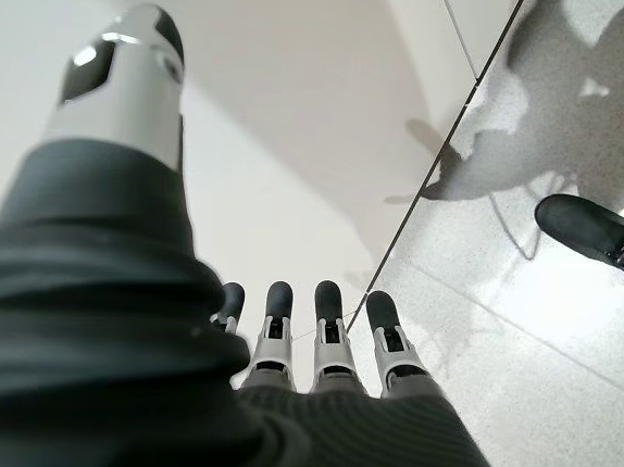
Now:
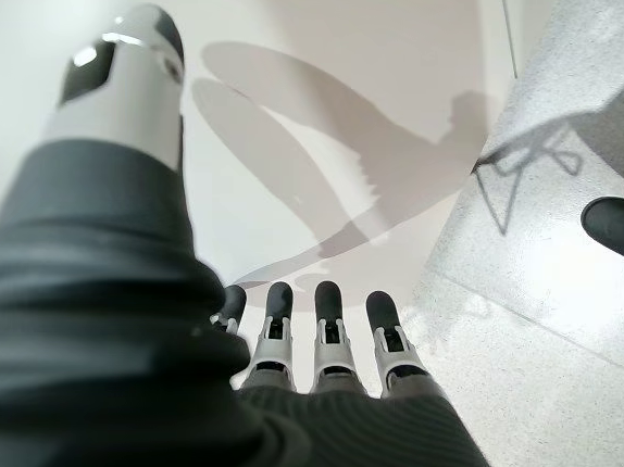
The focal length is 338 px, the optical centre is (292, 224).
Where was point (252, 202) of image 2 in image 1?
[192, 124]
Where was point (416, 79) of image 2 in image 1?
[357, 52]
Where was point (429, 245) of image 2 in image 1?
[393, 229]
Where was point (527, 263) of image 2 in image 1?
[485, 253]
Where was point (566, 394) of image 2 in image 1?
[515, 380]
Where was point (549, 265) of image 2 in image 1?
[504, 256]
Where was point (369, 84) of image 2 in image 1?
[305, 44]
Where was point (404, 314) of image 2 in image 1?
hidden
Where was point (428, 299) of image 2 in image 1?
[395, 285]
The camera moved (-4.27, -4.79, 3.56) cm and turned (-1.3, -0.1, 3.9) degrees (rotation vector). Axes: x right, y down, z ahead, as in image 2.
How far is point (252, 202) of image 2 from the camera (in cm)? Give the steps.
In image 1: (192, 124)
Lens distortion: small
Without the rotation = (192, 124) rotated by (1.3, 0.1, -3.9) degrees = (185, 123)
Shift in y = 123 − 202 = -79 px
Pixels from centre = 123 − 224 = -101 px
Depth = (focal length × move down − pixels from centre × move ahead) / shift = (338 × (-4.79) − (-101) × 3.56) / (-79) = (-1619.02 − (-359.56)) / (-79) = -1259.46 / (-79) = 15.9 cm
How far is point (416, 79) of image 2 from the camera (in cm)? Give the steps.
In image 1: (357, 52)
Lens distortion: small
Without the rotation = (357, 52) rotated by (1.3, 0.1, -3.9) degrees = (346, 38)
Shift in x = 346 − 416 = -70 px
Pixels from centre = 346 − 292 = 54 px
Depth = (focal length × move right − pixels from centre × move ahead) / shift = (338 × (-4.27) − 54 × 3.56) / (-70) = (-1443.26 − 192.24) / (-70) = -1635.5 / (-70) = 23.4 cm
